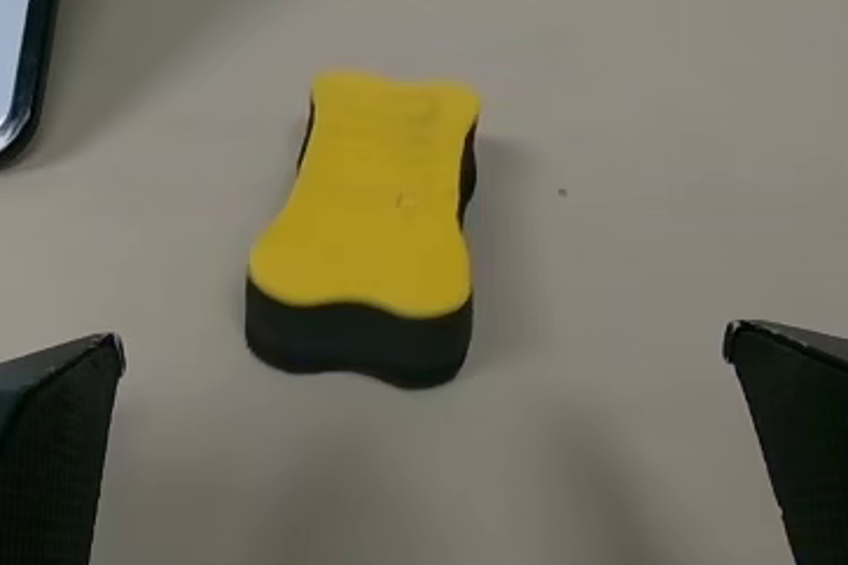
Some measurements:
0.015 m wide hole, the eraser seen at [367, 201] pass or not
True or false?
false
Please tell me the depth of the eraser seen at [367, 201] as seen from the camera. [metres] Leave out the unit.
0.176
